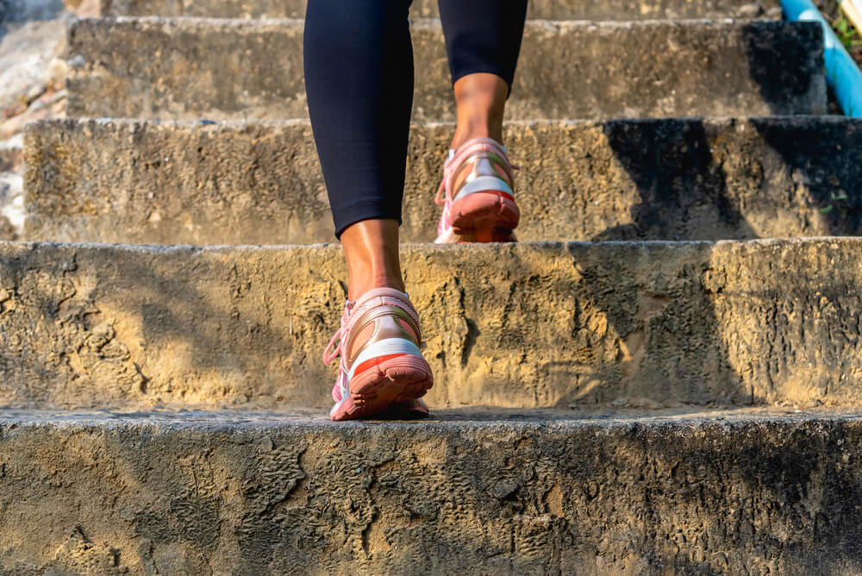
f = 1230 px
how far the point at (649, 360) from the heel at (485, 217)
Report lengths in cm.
22 cm
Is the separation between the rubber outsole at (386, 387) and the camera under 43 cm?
no
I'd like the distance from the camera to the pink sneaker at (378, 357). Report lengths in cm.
103 cm
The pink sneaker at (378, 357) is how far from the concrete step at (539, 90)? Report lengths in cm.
85 cm
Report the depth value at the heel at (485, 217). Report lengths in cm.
127 cm
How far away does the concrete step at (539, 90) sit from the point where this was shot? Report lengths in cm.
179 cm
